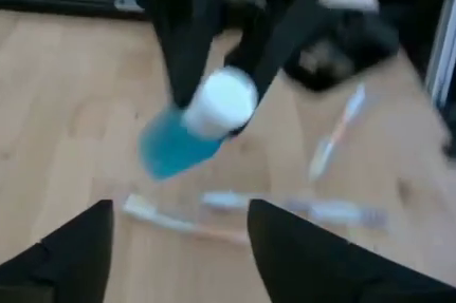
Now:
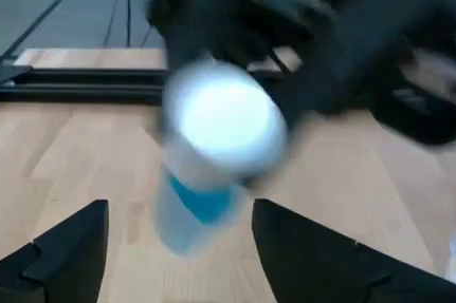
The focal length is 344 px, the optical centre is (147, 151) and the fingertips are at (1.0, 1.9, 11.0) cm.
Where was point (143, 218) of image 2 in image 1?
[81, 116]
